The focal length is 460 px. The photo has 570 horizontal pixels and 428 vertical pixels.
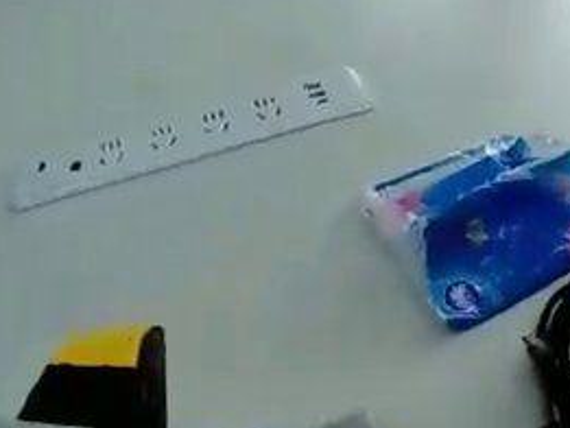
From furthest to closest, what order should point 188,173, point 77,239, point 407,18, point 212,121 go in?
point 407,18 > point 212,121 > point 188,173 > point 77,239

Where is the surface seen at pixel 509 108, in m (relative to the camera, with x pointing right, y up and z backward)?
(0.181, 0.083, -0.335)

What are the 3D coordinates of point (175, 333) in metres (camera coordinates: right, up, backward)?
(-0.062, -0.066, -0.245)

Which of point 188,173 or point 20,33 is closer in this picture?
point 188,173

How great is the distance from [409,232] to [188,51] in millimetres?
285

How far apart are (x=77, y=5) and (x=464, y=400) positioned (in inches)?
22.66

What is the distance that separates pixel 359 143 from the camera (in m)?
0.32

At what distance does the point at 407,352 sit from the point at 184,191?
0.570 feet

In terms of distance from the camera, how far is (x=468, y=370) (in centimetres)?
21.6

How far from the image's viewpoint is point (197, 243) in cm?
28.1

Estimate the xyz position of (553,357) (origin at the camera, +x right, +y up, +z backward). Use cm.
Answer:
(12.8, -7.8, -19.7)

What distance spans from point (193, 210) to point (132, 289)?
6.6cm

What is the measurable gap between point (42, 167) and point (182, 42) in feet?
0.61

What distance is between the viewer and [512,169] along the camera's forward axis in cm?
28.5

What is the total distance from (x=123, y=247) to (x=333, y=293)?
0.13 m

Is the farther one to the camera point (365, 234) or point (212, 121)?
point (212, 121)

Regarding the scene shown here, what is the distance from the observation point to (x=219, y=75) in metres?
0.38

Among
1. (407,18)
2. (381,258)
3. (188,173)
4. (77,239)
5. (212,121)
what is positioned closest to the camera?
(381,258)

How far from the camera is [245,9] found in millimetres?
457

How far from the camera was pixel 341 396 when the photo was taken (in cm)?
21.7

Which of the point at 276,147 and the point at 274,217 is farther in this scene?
the point at 276,147

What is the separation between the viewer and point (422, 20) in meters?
0.43

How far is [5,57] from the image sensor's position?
44.0cm
